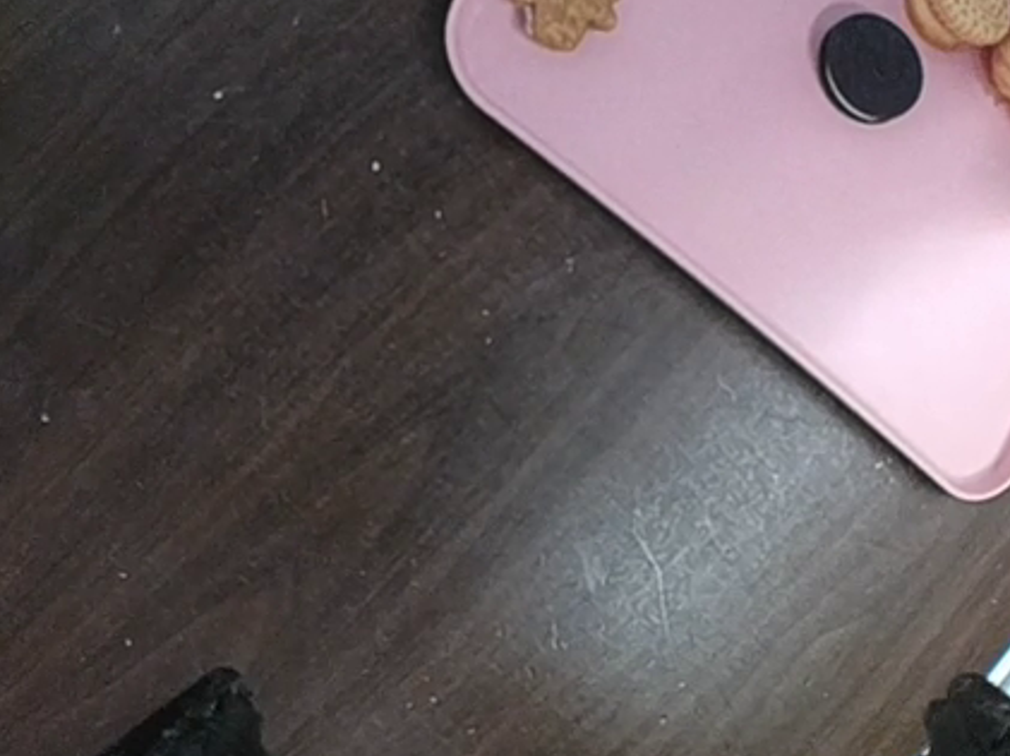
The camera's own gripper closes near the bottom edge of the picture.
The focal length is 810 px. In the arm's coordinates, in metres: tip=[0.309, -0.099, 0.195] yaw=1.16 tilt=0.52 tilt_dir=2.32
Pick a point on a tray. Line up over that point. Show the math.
Tray: pixel (893, 253)
Where the gripper would land: (476, 488)
Offset right in the image ≈ 0.169 m
Offset up in the image ≈ 0.089 m
Image right, in the arm's axes = (cos(yaw), sin(yaw)) = (cos(1.16), sin(1.16)) = (0.399, 0.917)
Image up, in the arm's axes = (-sin(yaw), cos(yaw)) = (-0.917, 0.399)
Move = offset right * image right + offset up * image up = 0.169 * (0.399, 0.917) + 0.089 * (-0.917, 0.399) = (-0.014, 0.190) m
Goal = tip + move = (0.309, -0.099) + (-0.014, 0.190) = (0.295, 0.091) m
Distance to move = sqrt((-0.014)^2 + 0.190^2) = 0.191 m
Lined up before moving (within 0.02 m)? 0.191 >= 0.02, so no
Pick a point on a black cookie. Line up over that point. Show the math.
Black cookie: pixel (867, 61)
Where the gripper would land: (476, 488)
Offset right in the image ≈ 0.152 m
Offset up in the image ≈ 0.165 m
Image right, in the arm's axes = (cos(yaw), sin(yaw)) = (cos(1.16), sin(1.16)) = (0.399, 0.917)
Image up, in the arm's axes = (-sin(yaw), cos(yaw)) = (-0.917, 0.399)
Move = offset right * image right + offset up * image up = 0.152 * (0.399, 0.917) + 0.165 * (-0.917, 0.399) = (-0.091, 0.205) m
Goal = tip + move = (0.309, -0.099) + (-0.091, 0.205) = (0.218, 0.106) m
Distance to move = sqrt((-0.091)^2 + 0.205^2) = 0.224 m
Lined up before moving (within 0.02 m)? 0.224 >= 0.02, so no
